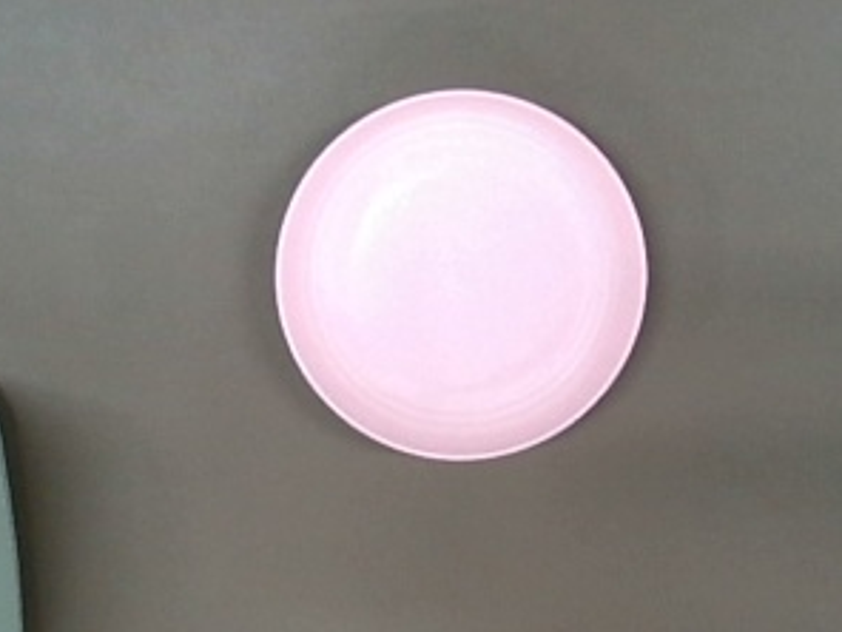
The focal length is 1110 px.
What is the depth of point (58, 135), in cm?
61.1
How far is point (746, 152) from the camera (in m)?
0.60
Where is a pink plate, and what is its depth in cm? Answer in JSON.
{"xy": [462, 263], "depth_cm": 61.0}
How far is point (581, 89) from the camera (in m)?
0.60
